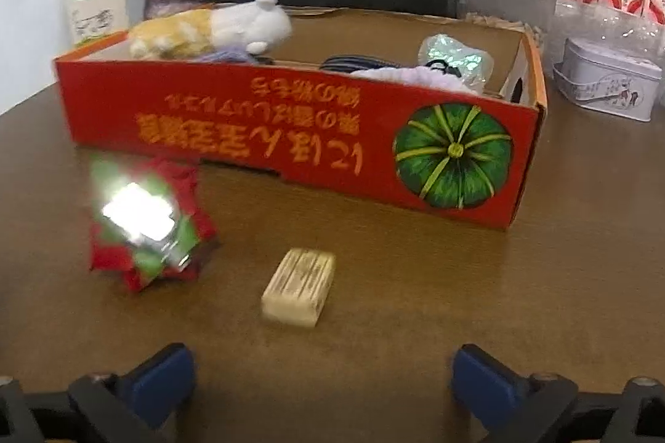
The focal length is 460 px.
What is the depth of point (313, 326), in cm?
17.9
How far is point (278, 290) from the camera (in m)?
0.179
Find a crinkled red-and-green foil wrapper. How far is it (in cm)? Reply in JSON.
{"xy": [146, 224], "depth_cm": 18.3}
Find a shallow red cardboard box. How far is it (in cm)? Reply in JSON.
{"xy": [300, 144], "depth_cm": 24.6}
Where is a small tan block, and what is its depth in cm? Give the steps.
Pixel: (298, 295)
Endpoints: (271, 277), (328, 296)
Apparent span = √((328 - 271)² + (296 - 277)²) = 60 px
Real span ≈ 2.4 cm
Depth = focal length × real span / apparent span = 460 × 2.4 / 60 = 18.4 cm
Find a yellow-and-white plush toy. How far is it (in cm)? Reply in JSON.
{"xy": [214, 33], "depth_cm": 34.7}
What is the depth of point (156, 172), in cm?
19.5
